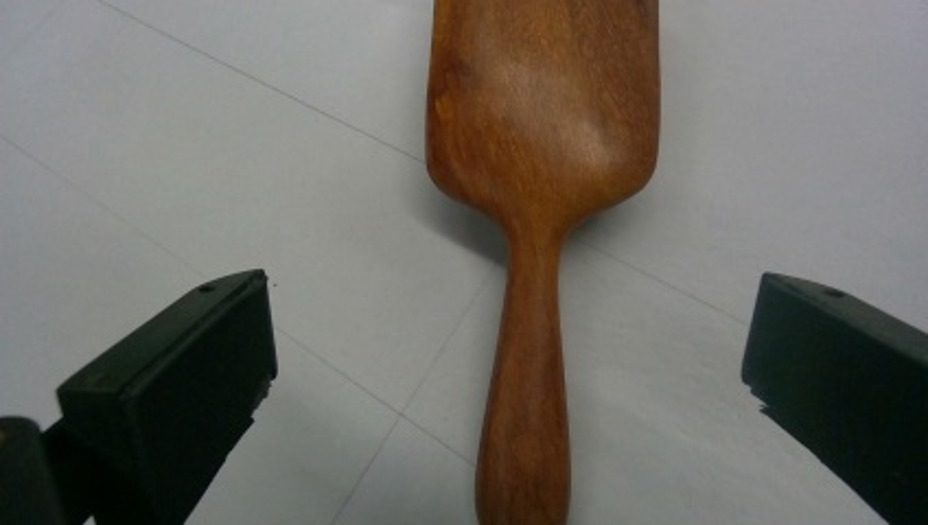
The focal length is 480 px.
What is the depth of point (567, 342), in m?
0.17
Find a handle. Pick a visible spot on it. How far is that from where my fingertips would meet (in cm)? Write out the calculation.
Where the fingertips would meet: at (500, 298), depth ≈ 11.2 cm
Handle: at (524, 462), depth ≈ 14.5 cm
Ahead = object depth - fingertip depth = 14.5 - 11.2 = 3.3 cm
Right of the fingertips ≈ 1.0 cm
Down from the fingertips ≈ 5.3 cm
Total distance = sqrt(ahead^2 + right^2 + down^2) = sqrt(3.3^2 + 1.0^2 + 5.3^2) = 6.3 cm
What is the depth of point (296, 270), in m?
0.20
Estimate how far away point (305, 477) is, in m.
0.17
